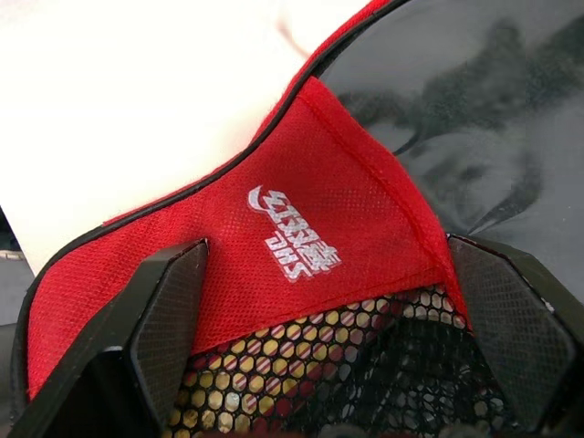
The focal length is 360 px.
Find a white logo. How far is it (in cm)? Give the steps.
Location: (294, 234)
Opposite edges: (268, 191), (317, 273)
Size in the image = √((317 − 268)² + (273 − 191)²) = 96 px
Physical size ≈ 2.9 cm
Depth = focal length × physical size ÷ size in the image = 360 × 2.9 ÷ 96 = 10.9 cm
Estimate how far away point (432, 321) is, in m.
0.099
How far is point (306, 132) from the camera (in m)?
0.117
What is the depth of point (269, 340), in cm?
9.1
